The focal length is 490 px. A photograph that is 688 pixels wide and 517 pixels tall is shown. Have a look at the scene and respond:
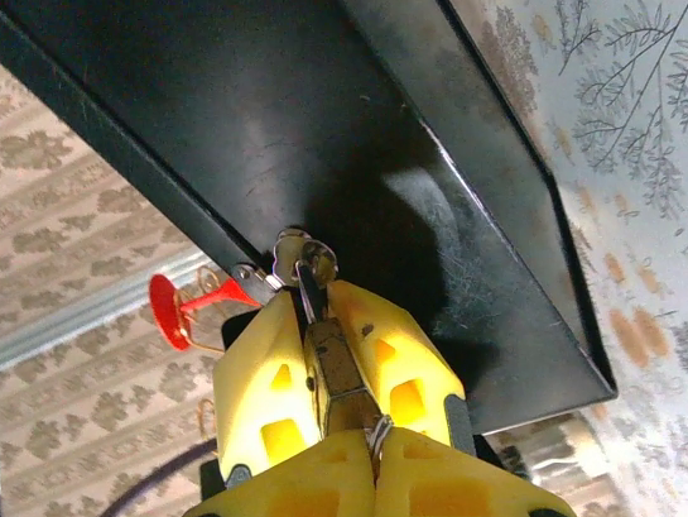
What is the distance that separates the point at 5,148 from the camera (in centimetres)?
56.2

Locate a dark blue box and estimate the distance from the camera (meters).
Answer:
[341, 105], 0.124 meters

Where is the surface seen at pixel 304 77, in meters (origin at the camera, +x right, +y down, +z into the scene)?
(-0.009, -0.044, 0.122)

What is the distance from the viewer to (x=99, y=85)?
13.1 cm

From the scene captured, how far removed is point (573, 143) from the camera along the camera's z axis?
256 mm

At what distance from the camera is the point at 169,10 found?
0.118 meters

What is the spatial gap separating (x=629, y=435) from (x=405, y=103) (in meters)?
0.396

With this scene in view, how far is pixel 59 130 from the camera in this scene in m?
0.558

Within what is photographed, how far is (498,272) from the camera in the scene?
0.474 ft

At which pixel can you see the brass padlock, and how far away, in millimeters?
(337,374), 96 millimeters

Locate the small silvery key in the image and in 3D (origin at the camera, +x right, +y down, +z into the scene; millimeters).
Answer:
[376,436], at (6, 30, 83)

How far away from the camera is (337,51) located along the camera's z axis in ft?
0.383

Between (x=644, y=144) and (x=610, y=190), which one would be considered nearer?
(x=644, y=144)

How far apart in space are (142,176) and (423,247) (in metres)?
0.084

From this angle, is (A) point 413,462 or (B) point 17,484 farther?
(B) point 17,484

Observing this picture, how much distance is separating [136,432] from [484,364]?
84.2 cm

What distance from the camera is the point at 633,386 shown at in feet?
1.079

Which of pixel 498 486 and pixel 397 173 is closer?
pixel 498 486

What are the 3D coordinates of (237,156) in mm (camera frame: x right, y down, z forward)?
(-29, -28, 138)

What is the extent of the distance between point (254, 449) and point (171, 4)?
103mm
